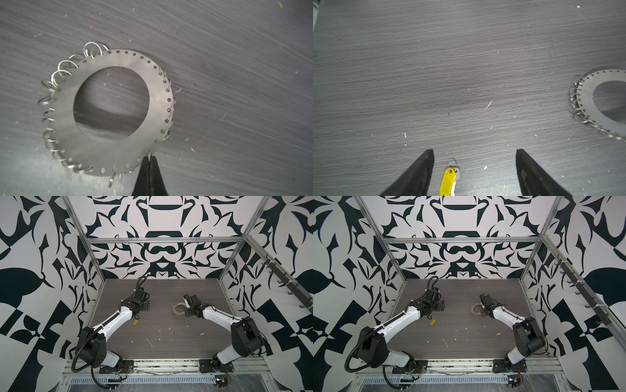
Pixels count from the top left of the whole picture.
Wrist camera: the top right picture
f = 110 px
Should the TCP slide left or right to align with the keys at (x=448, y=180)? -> left
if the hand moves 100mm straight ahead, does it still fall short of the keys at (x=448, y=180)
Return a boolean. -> false
